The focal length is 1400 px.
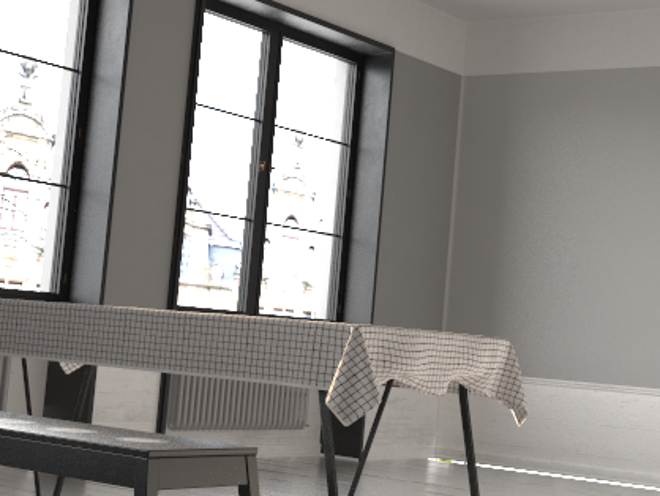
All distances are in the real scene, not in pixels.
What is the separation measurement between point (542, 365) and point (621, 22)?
228 cm

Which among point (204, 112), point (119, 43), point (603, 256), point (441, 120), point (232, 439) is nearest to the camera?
point (119, 43)

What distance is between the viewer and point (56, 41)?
47.2 m

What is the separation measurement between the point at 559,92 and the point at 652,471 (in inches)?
99.5

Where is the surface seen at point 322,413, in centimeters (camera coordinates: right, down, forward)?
(-2, 43, 370)

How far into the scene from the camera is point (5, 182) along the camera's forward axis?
4568 centimetres

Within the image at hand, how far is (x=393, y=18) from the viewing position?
29.4ft

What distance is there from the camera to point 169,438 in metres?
3.61

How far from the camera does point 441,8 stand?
30.5ft

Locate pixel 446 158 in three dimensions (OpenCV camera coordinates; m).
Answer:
(0.79, -0.61, 9.49)

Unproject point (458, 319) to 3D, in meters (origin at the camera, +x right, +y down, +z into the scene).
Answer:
(0.87, 0.49, 9.46)

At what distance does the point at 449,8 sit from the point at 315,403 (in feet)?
9.07

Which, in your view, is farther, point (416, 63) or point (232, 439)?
point (416, 63)

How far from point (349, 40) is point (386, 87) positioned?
441 millimetres

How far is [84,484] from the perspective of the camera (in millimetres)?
6412

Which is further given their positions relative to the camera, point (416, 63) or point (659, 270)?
point (416, 63)

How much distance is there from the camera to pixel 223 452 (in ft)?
11.2

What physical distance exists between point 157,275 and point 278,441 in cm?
175

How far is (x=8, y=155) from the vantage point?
4574 centimetres

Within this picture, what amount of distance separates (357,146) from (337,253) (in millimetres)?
706

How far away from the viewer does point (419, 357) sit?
3.82 m

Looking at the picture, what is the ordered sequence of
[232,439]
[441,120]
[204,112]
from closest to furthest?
[232,439]
[441,120]
[204,112]

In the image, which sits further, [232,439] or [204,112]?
[204,112]
